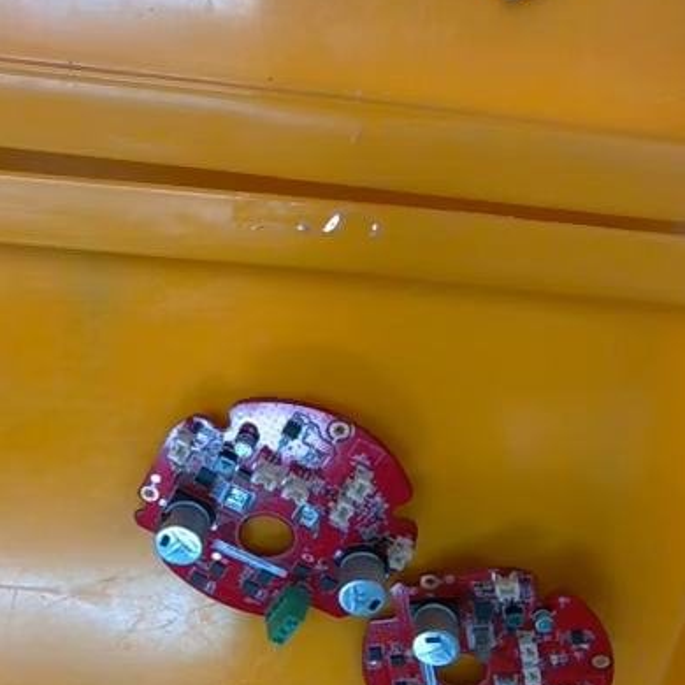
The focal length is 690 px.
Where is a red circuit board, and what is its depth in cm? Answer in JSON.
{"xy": [569, 675], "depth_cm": 25.2}
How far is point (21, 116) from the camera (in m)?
0.14
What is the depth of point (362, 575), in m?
0.23
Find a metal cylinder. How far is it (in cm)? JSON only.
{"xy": [362, 585], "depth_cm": 22.8}
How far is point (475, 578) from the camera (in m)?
0.24
